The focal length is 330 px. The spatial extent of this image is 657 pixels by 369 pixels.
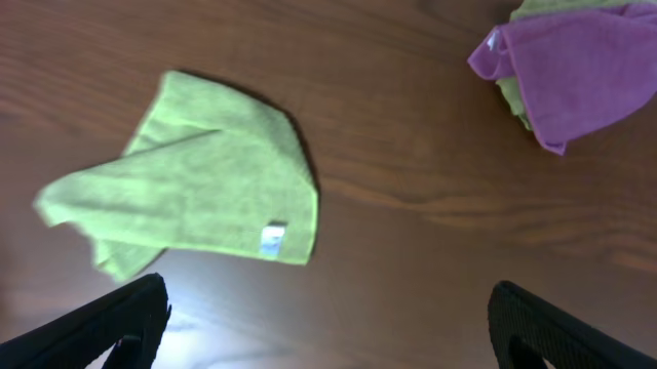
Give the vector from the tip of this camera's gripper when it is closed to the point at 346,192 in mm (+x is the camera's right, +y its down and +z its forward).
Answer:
(25, -24, 293)

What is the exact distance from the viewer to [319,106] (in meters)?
0.394

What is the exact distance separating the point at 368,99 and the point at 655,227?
370 millimetres

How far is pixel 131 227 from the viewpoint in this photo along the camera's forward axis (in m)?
0.359

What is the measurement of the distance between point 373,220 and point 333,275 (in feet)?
0.254

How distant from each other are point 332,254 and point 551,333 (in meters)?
0.321

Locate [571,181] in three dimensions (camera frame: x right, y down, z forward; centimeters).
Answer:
(29.2, -0.1, 39.1)

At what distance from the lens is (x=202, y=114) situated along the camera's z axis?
0.384 meters

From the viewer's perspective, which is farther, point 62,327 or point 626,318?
point 626,318

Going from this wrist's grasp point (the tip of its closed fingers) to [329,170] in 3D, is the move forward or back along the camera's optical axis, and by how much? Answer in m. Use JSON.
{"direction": "forward", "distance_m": 0.294}

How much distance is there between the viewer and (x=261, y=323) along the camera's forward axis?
0.376 meters

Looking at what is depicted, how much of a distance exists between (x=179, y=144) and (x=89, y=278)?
18.4cm

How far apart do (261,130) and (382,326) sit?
10.39 inches

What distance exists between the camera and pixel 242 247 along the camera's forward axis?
37.8cm

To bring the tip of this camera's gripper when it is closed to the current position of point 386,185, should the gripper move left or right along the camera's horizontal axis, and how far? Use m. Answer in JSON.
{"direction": "right", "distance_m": 0.071}

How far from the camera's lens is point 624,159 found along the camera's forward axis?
15.51 inches

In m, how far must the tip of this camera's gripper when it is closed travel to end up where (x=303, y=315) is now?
0.307

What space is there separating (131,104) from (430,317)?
428 mm

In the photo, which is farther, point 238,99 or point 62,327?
point 238,99

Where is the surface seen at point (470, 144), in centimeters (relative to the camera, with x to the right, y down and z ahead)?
(17.2, -4.6, 39.3)

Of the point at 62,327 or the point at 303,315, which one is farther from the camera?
the point at 303,315

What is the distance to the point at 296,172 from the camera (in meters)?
0.386

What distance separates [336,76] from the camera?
0.396m

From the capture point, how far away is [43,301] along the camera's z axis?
0.373m

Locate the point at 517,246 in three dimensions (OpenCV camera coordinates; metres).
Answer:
(0.224, 0.074, 0.386)
